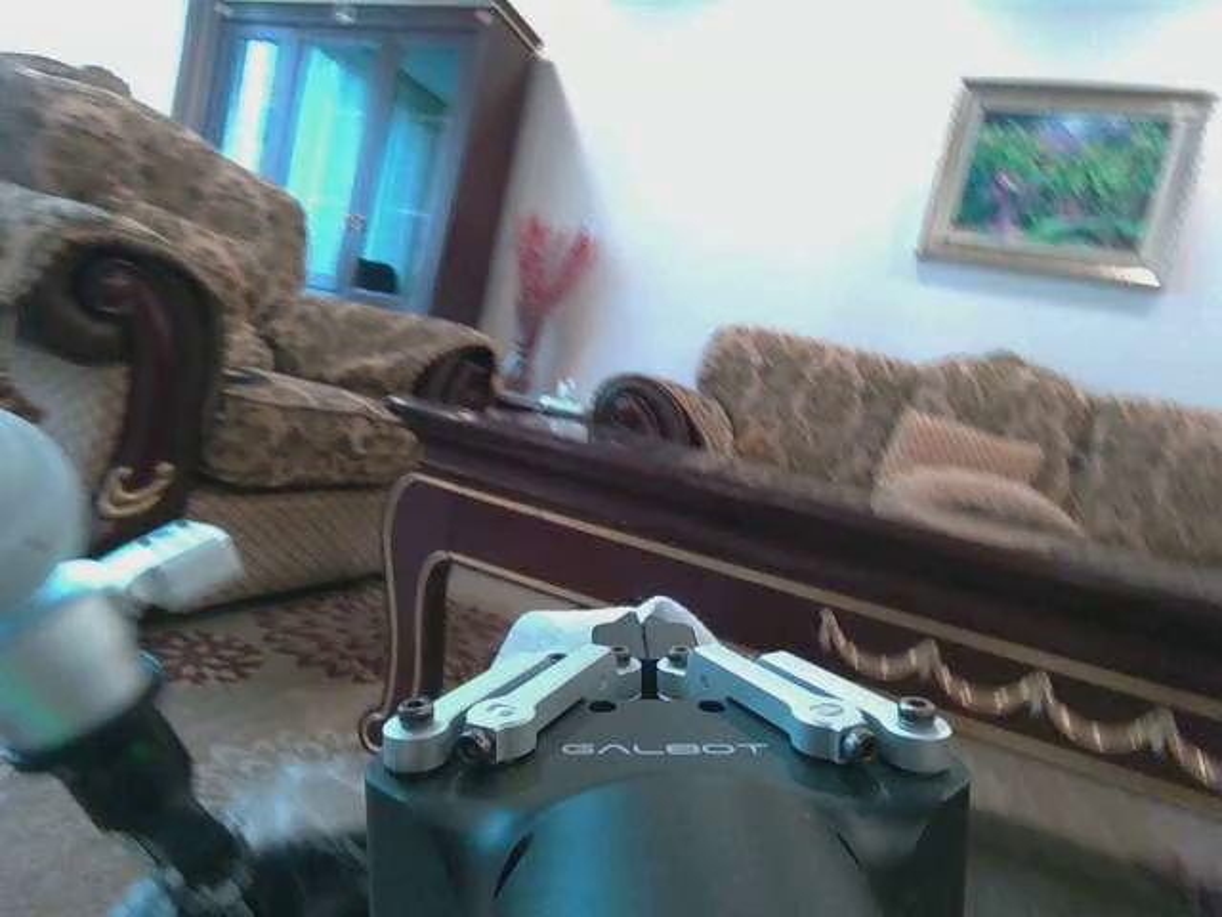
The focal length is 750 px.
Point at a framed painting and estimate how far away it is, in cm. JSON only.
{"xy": [1062, 176], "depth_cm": 262.7}
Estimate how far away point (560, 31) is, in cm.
338.4
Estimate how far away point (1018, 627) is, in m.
0.78
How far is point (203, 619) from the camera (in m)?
1.41
